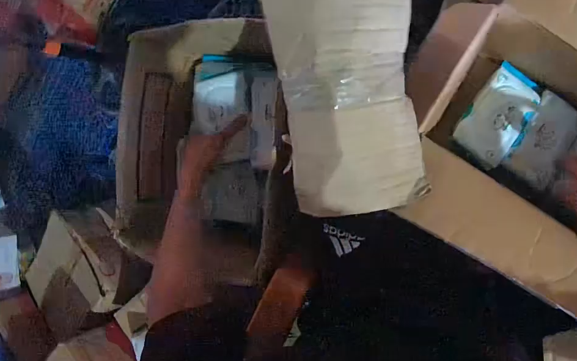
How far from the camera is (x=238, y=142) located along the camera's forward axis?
0.620m

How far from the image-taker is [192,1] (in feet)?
4.019

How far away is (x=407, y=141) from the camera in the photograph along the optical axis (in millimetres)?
387

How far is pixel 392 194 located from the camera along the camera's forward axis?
387 millimetres

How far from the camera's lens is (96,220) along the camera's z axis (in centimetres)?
100.0

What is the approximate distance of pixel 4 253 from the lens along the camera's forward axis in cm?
95.5

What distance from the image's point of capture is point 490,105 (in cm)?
53.4

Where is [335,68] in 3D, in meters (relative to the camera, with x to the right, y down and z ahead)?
(0.045, -0.108, 0.349)

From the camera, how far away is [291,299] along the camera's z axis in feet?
1.527

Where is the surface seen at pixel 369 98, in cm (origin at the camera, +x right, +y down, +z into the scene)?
(8.1, -8.1, 36.0)

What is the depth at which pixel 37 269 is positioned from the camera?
0.979 metres
